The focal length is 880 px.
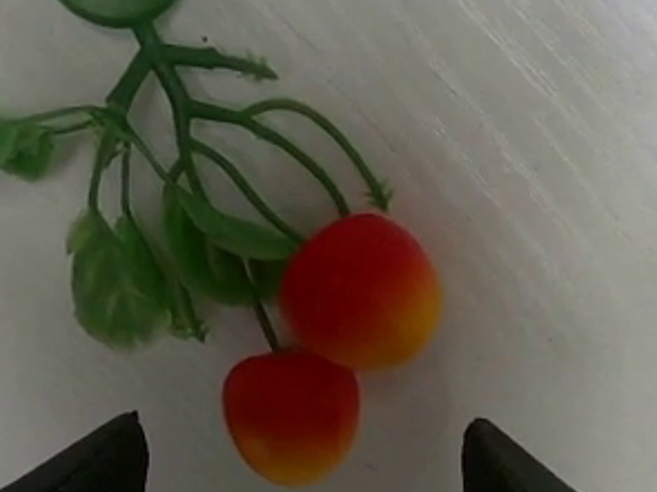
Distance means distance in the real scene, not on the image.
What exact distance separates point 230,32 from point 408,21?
1.13 inches

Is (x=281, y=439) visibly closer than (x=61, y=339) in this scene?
Yes

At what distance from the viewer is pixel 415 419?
6.36 inches

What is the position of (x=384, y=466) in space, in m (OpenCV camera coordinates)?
(0.011, 0.043, 0.166)

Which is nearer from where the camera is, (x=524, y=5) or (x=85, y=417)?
(x=524, y=5)

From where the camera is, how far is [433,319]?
0.137m

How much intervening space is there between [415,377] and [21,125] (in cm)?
8.0

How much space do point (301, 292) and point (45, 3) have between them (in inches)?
2.54

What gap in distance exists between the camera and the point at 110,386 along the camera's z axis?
0.558 feet

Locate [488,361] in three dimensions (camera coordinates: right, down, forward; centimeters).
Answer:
(2.9, 2.1, 15.5)

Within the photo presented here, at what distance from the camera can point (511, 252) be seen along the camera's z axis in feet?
0.487

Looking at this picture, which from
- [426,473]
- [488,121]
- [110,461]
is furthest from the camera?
[426,473]

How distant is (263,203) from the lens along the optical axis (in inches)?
5.88

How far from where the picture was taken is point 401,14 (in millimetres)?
139

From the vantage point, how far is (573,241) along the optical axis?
14.6 cm

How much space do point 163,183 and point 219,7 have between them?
0.030 metres

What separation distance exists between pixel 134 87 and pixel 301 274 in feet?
0.139

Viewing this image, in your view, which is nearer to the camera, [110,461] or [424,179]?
[110,461]

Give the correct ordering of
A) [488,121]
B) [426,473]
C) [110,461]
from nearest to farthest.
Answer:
1. [110,461]
2. [488,121]
3. [426,473]

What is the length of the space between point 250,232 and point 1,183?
0.051 meters

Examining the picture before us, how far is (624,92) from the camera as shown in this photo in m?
0.137

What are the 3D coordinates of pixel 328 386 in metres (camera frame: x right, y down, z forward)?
(0.000, 0.023, 0.142)

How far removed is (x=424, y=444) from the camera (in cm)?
16.3
